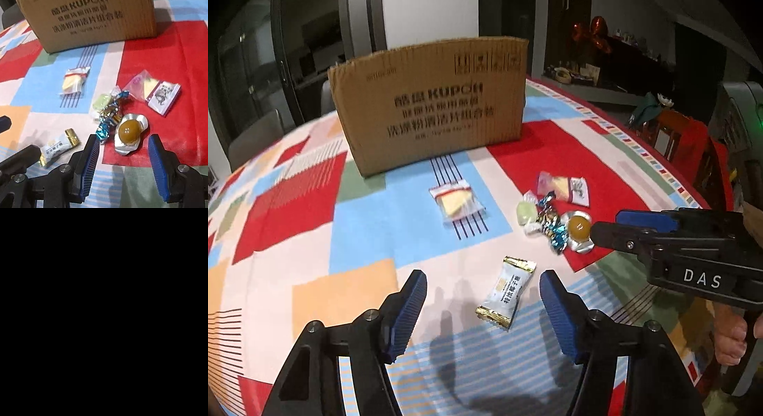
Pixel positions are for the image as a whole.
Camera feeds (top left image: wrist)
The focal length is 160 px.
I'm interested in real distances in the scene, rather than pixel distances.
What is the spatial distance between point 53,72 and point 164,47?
0.202m

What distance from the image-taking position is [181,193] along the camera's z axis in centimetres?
6.2

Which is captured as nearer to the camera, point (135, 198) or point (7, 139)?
point (135, 198)

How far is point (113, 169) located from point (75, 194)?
3.47 inches

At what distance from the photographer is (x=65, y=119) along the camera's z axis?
208 millimetres

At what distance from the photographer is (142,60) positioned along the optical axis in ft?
0.731

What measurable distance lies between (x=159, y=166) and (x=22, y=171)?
109 mm

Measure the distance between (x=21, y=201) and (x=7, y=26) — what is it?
1173 millimetres

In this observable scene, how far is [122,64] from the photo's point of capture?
0.759ft

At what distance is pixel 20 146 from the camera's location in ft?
0.689

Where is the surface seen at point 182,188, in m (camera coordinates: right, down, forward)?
(0.038, 0.044, 0.065)

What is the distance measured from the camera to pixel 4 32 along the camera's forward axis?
77.4cm

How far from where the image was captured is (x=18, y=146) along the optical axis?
211 mm

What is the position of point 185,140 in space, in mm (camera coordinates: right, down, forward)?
(80, 38, 140)

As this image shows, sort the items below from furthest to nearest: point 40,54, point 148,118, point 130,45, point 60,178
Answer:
point 40,54
point 130,45
point 148,118
point 60,178

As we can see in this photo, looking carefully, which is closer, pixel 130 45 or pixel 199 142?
pixel 199 142

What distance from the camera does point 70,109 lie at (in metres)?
0.215
